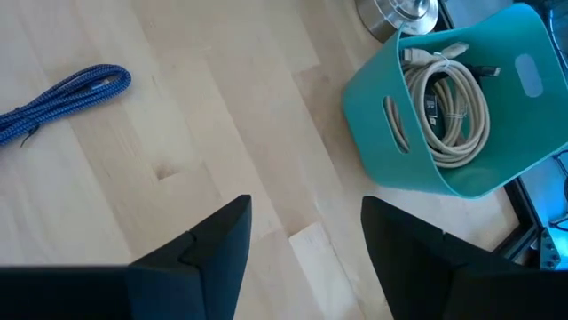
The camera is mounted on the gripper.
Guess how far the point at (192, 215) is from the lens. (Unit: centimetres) Estimated at 28.4 centimetres.
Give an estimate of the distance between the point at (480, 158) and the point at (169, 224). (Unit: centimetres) Around 40.0 centimetres, point to point.
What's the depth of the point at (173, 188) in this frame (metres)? Approximately 0.281 metres.
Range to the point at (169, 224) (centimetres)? About 27.5 centimetres from the camera.
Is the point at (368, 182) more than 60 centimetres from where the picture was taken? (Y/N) N
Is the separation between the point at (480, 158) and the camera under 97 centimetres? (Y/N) Y
